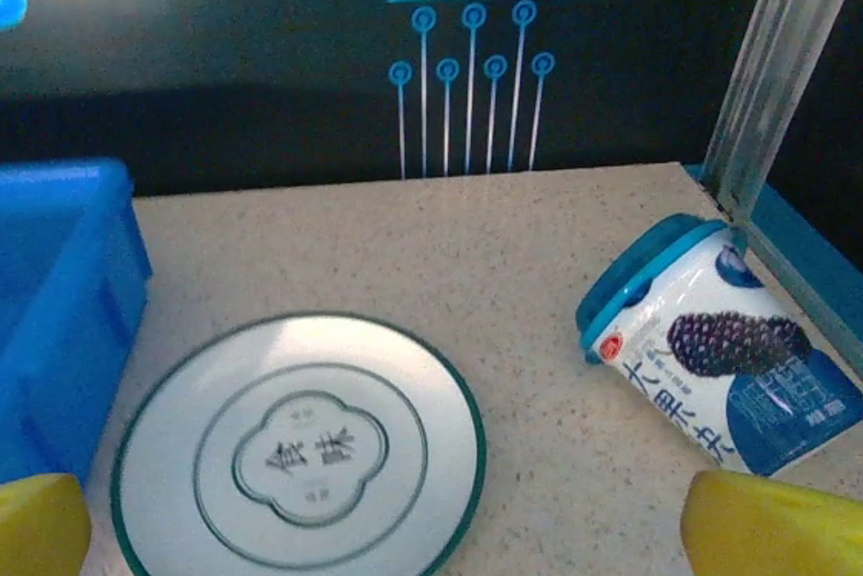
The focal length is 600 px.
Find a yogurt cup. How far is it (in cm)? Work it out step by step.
Position in the image: (719, 361)
Endpoints: (629, 248), (790, 463)
Size in the image = √((790 - 629)² + (463 - 248)²) = 269 px
Physical size ≈ 11.7 cm
Distance from the camera = focal length × physical size / size in the image = 600 × 11.7 / 269 = 26.1 cm
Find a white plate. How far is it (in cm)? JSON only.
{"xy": [299, 468], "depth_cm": 30.1}
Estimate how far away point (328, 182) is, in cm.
52.1
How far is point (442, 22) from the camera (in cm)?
44.2
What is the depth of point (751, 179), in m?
0.490
